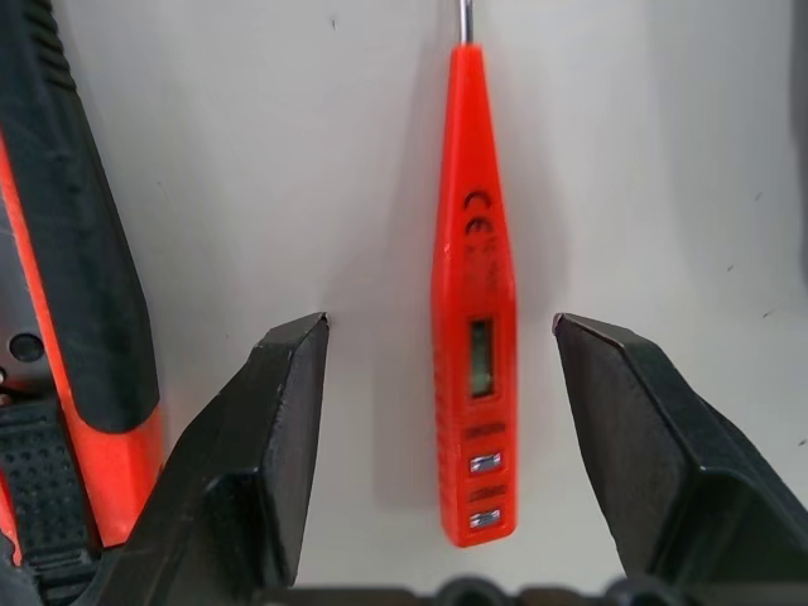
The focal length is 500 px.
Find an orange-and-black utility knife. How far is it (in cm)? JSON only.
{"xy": [63, 317], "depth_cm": 8.4}
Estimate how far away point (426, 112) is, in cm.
9.6
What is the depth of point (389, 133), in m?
0.096
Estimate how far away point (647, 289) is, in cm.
11.4
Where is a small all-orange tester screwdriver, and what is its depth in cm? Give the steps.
Pixel: (475, 327)
Opposite edges: (433, 273), (512, 272)
Span in the image = sqrt((512 - 433)^2 + (273 - 272)^2) = 79 px
Real span ≈ 1.6 cm
Distance from the camera = focal length * real span / span in the image = 500 * 1.6 / 79 = 10.1 cm
